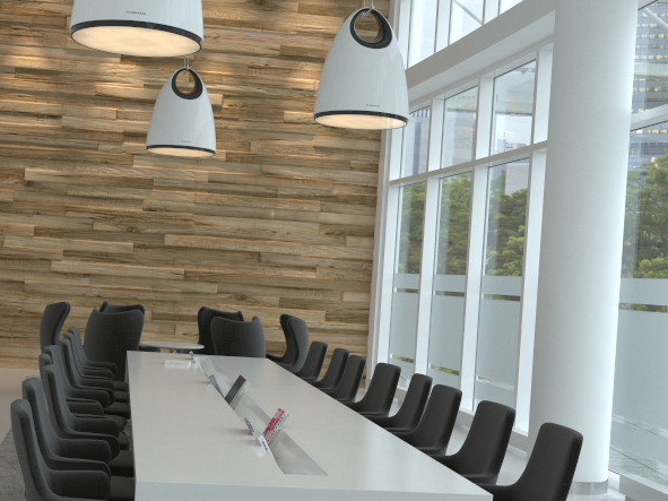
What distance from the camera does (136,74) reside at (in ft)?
49.6

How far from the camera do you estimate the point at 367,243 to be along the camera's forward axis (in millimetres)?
15679

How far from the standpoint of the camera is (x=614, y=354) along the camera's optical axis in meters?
8.55

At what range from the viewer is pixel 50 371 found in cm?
574

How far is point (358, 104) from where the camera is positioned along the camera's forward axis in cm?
893

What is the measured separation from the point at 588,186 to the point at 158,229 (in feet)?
26.9

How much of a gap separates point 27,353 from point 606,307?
30.7 feet

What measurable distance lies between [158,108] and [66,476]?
26.7ft

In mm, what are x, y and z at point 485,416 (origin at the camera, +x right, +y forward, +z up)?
(855, 5771, -945)

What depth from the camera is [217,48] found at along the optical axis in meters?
15.3

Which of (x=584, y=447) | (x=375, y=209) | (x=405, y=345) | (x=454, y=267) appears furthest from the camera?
(x=375, y=209)

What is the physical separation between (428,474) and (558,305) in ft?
13.5

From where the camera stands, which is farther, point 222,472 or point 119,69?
point 119,69

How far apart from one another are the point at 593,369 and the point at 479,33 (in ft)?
15.5

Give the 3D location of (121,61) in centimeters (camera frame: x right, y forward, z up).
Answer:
(-323, 1511, 288)

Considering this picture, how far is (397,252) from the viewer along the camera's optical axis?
50.4ft

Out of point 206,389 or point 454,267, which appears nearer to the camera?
point 206,389

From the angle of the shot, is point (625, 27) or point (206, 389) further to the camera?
point (625, 27)

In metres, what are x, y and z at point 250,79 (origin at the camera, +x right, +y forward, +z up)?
(-1.29, 15.41, 2.62)

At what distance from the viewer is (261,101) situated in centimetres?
1547

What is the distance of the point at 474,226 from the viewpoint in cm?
1244

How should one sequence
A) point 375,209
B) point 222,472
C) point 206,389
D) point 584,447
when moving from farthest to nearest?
point 375,209 → point 584,447 → point 206,389 → point 222,472

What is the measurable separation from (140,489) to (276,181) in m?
11.6
